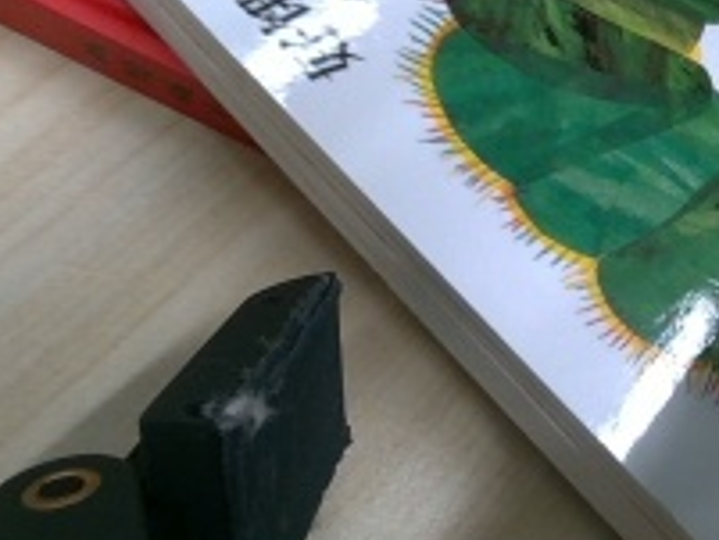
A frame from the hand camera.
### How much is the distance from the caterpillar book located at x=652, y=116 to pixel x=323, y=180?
0.044 m

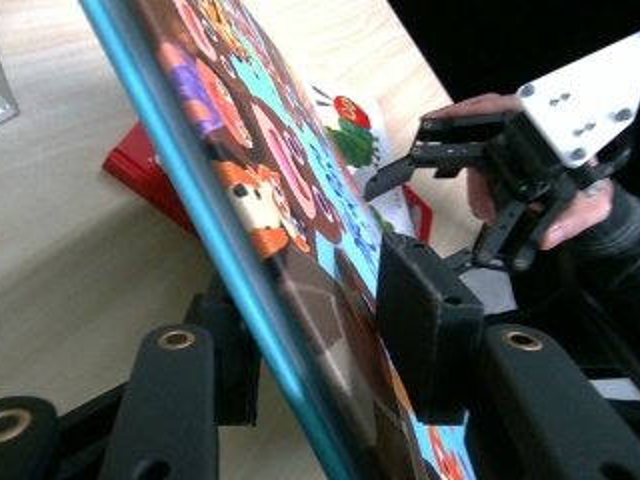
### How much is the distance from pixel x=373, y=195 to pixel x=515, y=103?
0.115 m

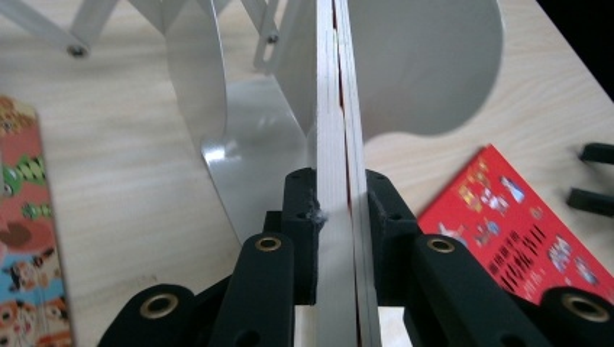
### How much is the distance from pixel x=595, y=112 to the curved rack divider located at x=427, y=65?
0.461 m

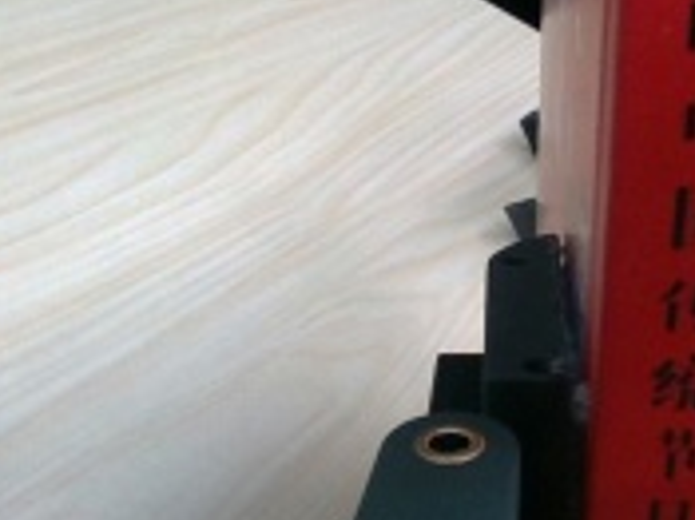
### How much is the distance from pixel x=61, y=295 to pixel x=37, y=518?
0.084 m

